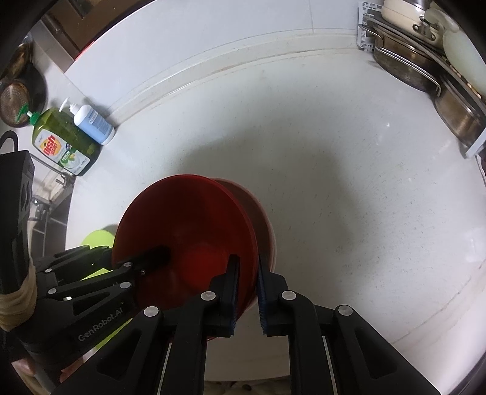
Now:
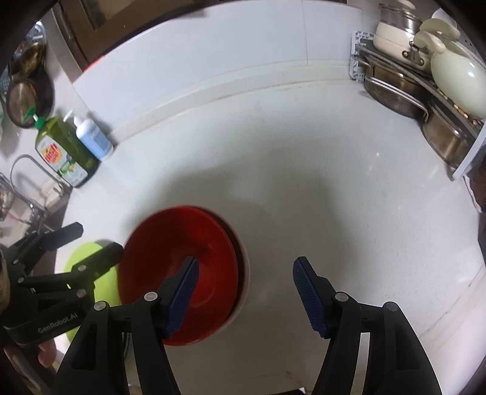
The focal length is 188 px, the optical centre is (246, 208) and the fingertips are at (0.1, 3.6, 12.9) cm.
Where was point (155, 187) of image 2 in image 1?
[161, 164]
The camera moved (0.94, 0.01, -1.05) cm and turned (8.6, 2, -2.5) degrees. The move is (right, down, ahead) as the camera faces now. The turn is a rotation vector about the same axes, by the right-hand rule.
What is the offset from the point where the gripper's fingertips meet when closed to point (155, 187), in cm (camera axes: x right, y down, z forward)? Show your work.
Match in image 1: (161, 164)
Lens distortion: small
With the camera's turn undone = (161, 164) rotated by (-8.6, -2, 2.5) degrees = (157, 189)
Shift in x = 157 - 155 = 2 px, too small to triangulate
Depth by eye ≈ 29.5 cm
Right of the camera ≈ -15.7 cm
Down from the camera ≈ -3.7 cm
From the fingertips = (right, down, depth) - fingertips = (-15.7, -3.7, 29.5) - (0.1, 3.6, 12.9) = (-15.8, -7.3, 16.6) cm
If I closed now, would that point be between the fingertips? no
